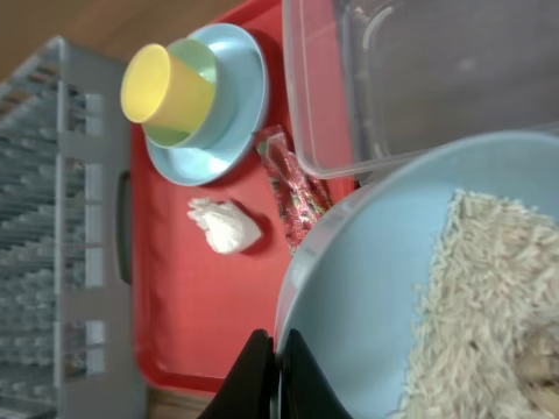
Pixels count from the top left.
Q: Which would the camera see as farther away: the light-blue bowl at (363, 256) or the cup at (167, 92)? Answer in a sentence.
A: The more distant is the cup.
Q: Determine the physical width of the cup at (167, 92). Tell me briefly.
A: Maybe 90 millimeters.
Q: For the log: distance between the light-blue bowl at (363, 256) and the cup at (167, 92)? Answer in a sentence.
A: I get 284 millimeters.
